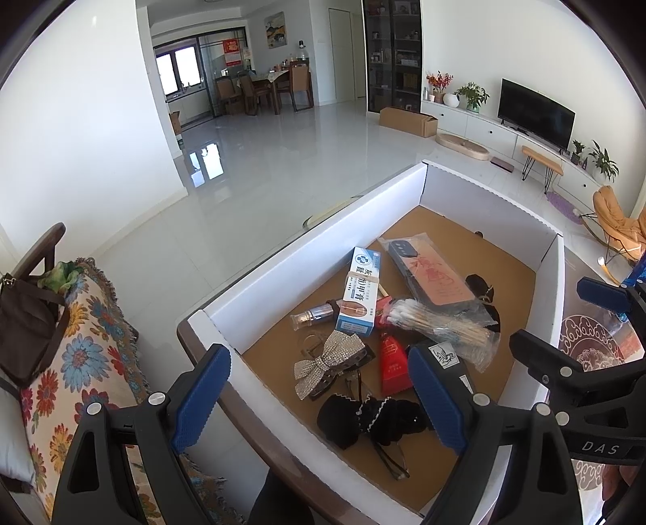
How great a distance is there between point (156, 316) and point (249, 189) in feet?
3.645

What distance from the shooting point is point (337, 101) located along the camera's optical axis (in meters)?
3.443

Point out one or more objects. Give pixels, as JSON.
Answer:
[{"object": "flower-patterned sofa cover", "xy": [77, 364]}, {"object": "dark bag", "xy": [24, 319]}]

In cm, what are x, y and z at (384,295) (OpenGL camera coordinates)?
(9.3, -2.4, -33.2)

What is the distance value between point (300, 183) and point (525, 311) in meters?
1.622

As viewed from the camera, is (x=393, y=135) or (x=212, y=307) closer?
(x=212, y=307)

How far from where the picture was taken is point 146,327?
3.289ft

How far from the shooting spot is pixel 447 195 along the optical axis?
0.424 meters

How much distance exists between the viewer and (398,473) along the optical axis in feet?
0.618

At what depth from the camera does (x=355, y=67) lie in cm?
312.6

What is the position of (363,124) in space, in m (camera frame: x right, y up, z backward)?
(0.544, 1.779, -2.467)

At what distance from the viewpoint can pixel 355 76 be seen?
10.693 ft

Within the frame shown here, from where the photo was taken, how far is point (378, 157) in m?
1.885

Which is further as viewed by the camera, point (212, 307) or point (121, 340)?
point (121, 340)

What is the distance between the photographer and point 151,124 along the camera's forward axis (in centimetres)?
139.5

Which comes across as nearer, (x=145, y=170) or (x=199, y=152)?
(x=145, y=170)

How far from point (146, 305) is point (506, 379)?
4.746 ft

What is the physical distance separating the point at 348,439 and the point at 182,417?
0.656 ft
